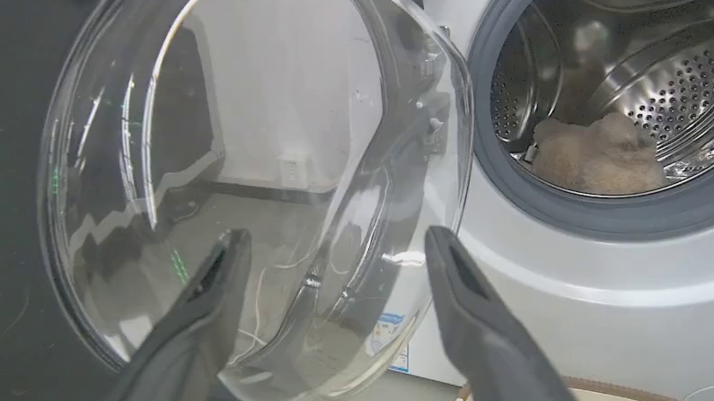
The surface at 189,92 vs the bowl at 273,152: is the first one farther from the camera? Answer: no
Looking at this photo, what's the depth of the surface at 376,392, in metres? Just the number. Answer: 0.70
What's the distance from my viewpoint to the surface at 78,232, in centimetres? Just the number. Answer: 19
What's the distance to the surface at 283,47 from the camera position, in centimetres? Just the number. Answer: 24
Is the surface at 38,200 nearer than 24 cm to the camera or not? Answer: yes
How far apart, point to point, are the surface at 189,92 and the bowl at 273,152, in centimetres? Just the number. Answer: 5
